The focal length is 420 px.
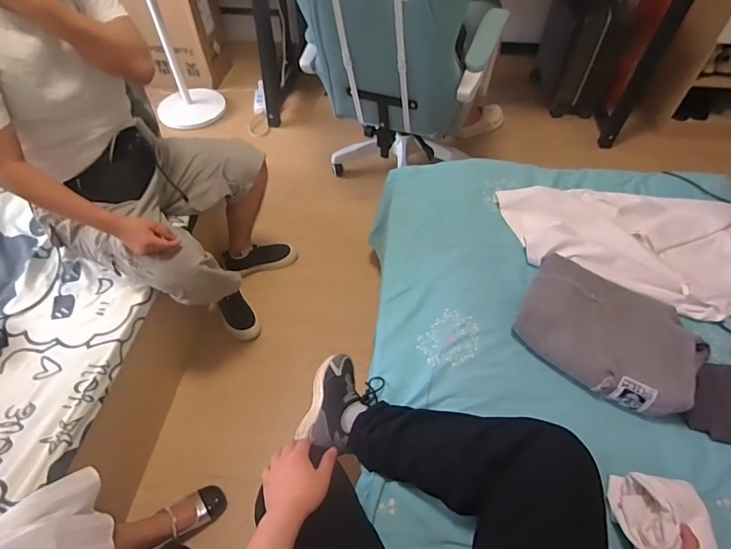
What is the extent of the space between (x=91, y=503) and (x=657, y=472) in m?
1.129

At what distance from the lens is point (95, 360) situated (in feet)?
3.119

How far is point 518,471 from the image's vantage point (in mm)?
627

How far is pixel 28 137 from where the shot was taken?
0.887 m

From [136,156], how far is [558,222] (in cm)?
116.8

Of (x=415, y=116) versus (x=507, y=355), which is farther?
(x=415, y=116)

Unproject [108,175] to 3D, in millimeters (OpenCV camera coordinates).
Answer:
(-639, -245, 1058)

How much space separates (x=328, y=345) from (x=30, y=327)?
78.4 cm

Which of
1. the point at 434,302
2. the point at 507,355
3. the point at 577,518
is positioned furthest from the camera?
the point at 434,302

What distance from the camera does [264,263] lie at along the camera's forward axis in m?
1.647

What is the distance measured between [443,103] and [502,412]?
1.099 m

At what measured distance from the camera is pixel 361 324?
4.501 feet

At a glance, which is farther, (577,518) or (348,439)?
(348,439)

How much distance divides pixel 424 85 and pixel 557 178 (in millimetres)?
533

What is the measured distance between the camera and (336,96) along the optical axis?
5.374ft

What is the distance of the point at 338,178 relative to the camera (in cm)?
198.9

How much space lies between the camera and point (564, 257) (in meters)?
1.070

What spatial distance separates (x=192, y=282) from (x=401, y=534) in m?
0.729

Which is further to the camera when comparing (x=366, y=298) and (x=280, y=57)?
(x=280, y=57)

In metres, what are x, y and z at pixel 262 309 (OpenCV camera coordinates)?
(-0.363, 0.126, 1.486)

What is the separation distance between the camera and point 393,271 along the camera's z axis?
112.9cm

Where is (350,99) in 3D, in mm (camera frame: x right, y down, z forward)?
(-57, -657, 1625)

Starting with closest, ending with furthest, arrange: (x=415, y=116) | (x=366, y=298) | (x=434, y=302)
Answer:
(x=434, y=302)
(x=366, y=298)
(x=415, y=116)
